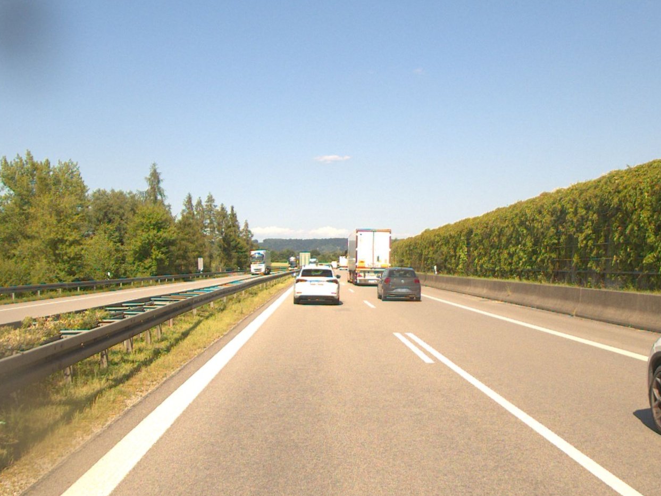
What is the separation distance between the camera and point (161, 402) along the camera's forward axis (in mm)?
9152

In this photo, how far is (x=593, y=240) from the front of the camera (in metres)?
32.0

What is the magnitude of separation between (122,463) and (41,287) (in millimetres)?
44043

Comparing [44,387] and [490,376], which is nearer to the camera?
[44,387]

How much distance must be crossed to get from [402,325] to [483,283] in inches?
959

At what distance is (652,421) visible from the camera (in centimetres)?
841

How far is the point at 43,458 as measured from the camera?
21.6 feet

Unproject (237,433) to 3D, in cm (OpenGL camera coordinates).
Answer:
(-83, -157, -763)

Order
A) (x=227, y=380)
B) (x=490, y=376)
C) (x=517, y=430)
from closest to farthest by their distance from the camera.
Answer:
(x=517, y=430) → (x=227, y=380) → (x=490, y=376)

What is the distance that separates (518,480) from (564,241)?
102 ft

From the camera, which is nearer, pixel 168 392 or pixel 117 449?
pixel 117 449

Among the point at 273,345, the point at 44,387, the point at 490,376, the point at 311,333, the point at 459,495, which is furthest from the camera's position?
the point at 311,333

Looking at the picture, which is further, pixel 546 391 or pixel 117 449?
pixel 546 391

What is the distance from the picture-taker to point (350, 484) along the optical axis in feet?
19.4

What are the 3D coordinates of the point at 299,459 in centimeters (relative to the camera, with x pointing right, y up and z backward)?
(-25, -158, -673)

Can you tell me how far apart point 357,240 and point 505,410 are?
53.7 metres

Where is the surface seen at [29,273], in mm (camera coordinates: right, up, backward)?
(-18988, -1531, -54056)

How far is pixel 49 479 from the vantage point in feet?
19.4

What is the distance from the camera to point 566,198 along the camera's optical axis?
115 feet

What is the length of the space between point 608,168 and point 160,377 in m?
22.8

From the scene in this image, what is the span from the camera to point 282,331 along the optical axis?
18.7m

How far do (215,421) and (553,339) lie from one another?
11.0 m

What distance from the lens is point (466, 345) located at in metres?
16.2
